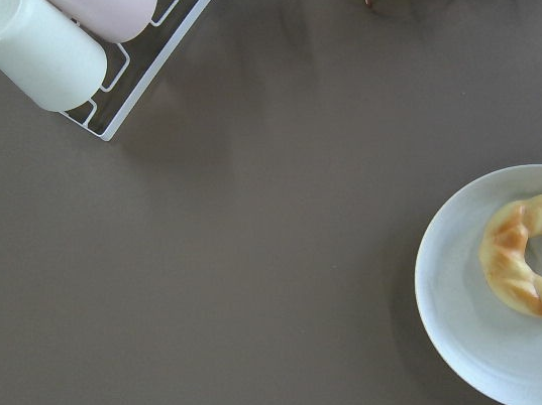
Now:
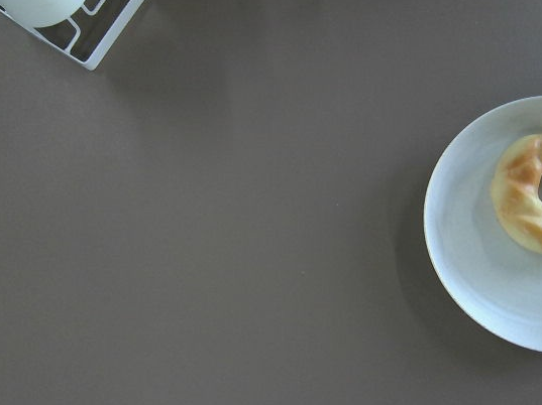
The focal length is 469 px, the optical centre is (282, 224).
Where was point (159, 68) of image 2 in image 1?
[169, 138]
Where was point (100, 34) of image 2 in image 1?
[115, 108]
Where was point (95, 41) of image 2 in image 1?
[110, 114]
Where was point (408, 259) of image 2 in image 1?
[402, 319]
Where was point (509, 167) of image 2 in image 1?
[495, 233]
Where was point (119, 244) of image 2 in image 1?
[131, 304]
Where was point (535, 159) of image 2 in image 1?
[520, 225]
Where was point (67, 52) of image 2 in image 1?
[85, 126]
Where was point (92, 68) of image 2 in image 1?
[107, 139]
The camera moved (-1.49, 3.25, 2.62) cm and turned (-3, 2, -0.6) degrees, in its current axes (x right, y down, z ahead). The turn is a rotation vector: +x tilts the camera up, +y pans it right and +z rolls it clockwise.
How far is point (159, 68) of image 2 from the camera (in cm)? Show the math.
In image 1: (169, 138)
Lens distortion: small
With the camera's turn undone = (169, 138) rotated by (3, -2, 0.6) degrees = (151, 110)
Parallax in y = 110 − 68 = 42 px
Pixels from centre = 110 − 224 = -114 px
Depth = (focal length × move down − pixels from centre × move ahead) / parallax = (469 × 3.25 − (-114) × 2.62) / 42 = (1524.25 − (-298.68)) / 42 = 1822.93 / 42 = 43.4 cm
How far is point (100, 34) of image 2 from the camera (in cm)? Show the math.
In image 1: (115, 108)
Lens distortion: small
With the camera's turn undone = (115, 108) rotated by (3, -2, 0.6) degrees = (95, 78)
Parallax in y = 78 − 34 = 44 px
Pixels from centre = 78 − 224 = -146 px
Depth = (focal length × move down − pixels from centre × move ahead) / parallax = (469 × 3.25 − (-146) × 2.62) / 44 = (1524.25 − (-382.52)) / 44 = 1906.77 / 44 = 43.3 cm
